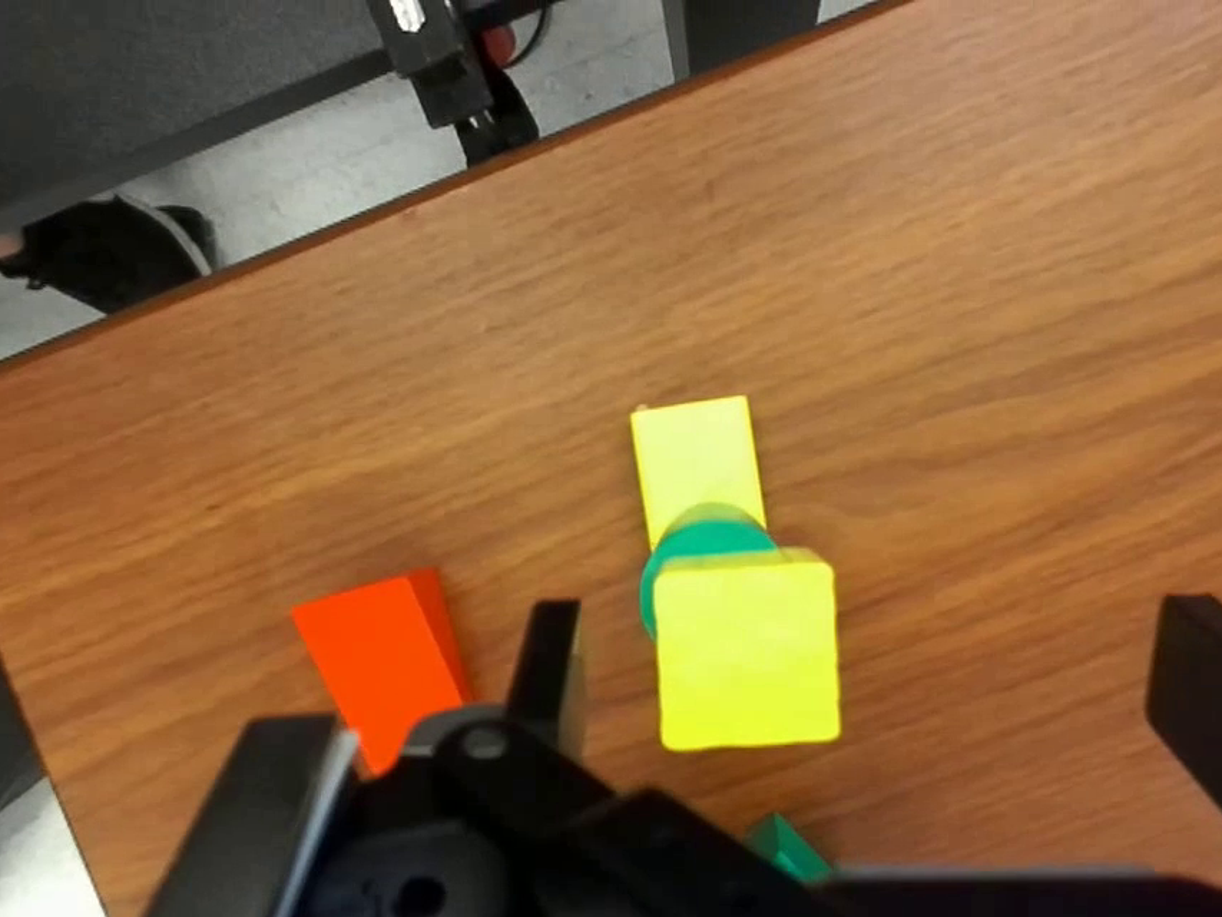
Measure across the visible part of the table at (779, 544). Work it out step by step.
True span ≈ 20.9 cm
Endpoints: (759, 57), (791, 817)
Apparent span = √((791 − 759)² + (817 − 57)²) = 761 px
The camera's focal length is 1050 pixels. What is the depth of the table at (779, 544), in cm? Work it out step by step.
Depth = focal length × true span / apparent span = 1050 × 20.9 / 761 = 28.8 cm
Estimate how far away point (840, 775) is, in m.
0.30
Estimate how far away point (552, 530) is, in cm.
29.3
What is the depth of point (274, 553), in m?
0.29
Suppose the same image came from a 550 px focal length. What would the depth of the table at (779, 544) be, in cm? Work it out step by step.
Depth = focal length × true span / apparent span = 550 × 20.9 / 761 = 15.1 cm
